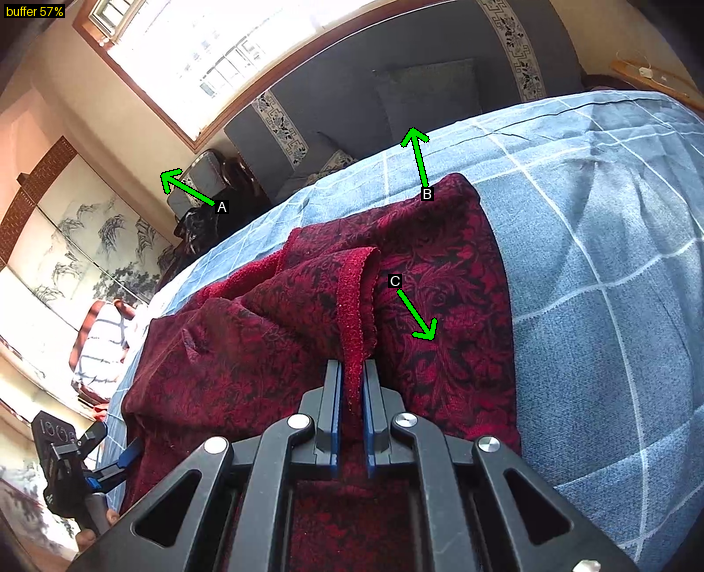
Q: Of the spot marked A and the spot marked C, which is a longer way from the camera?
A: The spot marked A
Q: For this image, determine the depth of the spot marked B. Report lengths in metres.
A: 0.815 meters
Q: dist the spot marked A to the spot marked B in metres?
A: 1.677 meters
